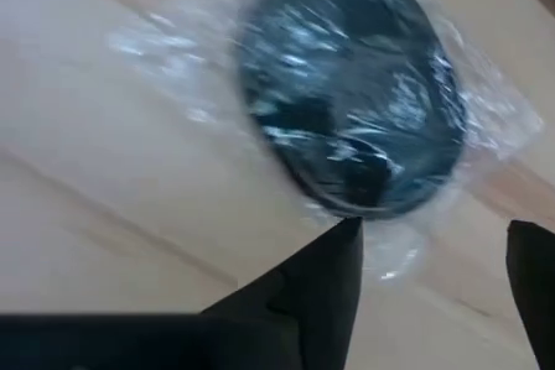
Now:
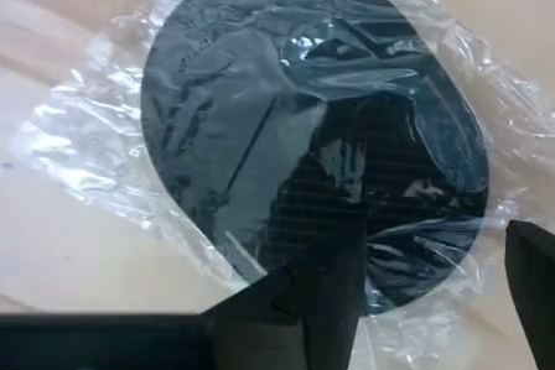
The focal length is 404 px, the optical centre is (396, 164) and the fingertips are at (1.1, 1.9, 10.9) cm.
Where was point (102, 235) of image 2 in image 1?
[171, 131]
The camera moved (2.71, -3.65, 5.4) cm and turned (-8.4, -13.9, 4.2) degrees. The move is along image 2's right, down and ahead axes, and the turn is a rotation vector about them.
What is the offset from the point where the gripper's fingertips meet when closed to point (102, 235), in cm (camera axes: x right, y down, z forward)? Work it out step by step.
Match in image 1: (171, 131)
Lens distortion: small
Without the rotation = (171, 131) rotated by (8.4, 13.9, -4.2) degrees = (280, 88)
Shift in x = 280 - 102 = 178 px
Pixels from centre = 280 - 396 = -116 px
Depth = (focal length * move right - pixels from centre * move ahead) / shift = (404 * 2.71 - (-116) * 5.4) / 178 = (1094.84 - (-626.4)) / 178 = 1721.24 / 178 = 9.7 cm
Right of the camera = (x - centre x) * depth / focal length = (102 - 396) * 9.7 / 404 = -7.1 cm
Down from the camera = (y - centre y) * depth / focal length = (235 - 164) * 9.7 / 404 = 1.7 cm
Offset = (right, down, depth) - fingertips = (-7.1, 1.7, 9.7) - (1.1, 1.9, 10.9) = (-8.2, -0.2, -1.2) cm
Between the fingers? no
